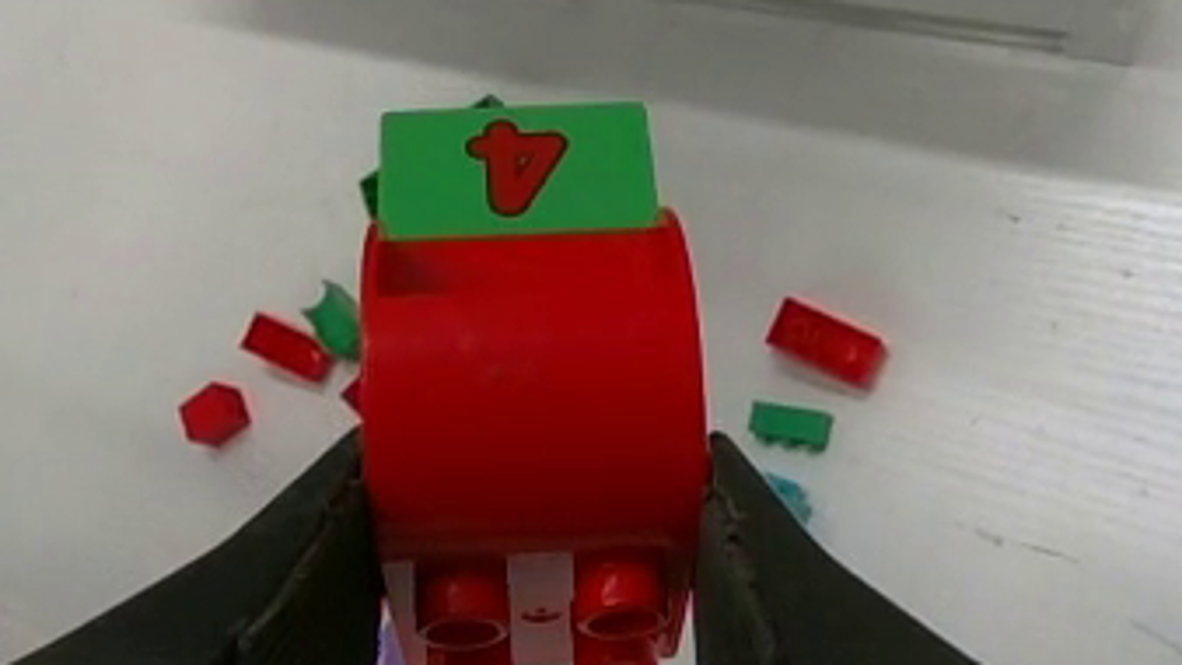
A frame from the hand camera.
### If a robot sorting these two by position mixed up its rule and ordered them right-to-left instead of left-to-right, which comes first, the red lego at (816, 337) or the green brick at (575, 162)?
the red lego

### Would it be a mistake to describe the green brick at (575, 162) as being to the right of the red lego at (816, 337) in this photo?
yes

